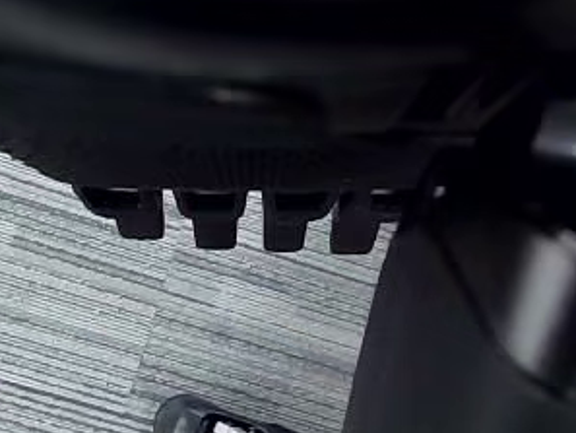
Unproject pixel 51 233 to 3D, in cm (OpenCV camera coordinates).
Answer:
(-22.1, 1.6, 53.4)

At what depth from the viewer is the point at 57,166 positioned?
7.0 cm

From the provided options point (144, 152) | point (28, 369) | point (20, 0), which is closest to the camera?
point (20, 0)

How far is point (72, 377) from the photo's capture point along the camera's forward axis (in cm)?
50.2

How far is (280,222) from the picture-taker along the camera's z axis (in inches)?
4.53

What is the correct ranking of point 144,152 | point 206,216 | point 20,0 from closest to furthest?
point 20,0 → point 144,152 → point 206,216

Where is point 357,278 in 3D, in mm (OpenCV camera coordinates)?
(68, 61, 564)

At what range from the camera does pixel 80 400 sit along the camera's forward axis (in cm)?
49.8

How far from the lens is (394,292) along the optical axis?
0.063m

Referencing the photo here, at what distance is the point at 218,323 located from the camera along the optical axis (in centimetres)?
53.4

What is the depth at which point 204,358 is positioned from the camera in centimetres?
52.4

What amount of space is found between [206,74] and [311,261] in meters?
0.518

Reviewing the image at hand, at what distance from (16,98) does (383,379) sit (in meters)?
0.045

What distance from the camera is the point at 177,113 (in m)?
0.054

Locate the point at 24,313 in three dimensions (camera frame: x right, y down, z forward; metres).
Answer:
(-0.242, 0.088, 0.511)

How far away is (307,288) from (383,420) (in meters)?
0.499

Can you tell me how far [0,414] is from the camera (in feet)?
1.590

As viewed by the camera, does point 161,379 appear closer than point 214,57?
No

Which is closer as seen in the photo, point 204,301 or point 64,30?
point 64,30

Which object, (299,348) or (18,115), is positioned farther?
(299,348)

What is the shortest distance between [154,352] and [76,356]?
0.071 meters

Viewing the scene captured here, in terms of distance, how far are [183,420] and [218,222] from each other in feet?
1.282

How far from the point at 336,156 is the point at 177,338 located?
0.489 metres
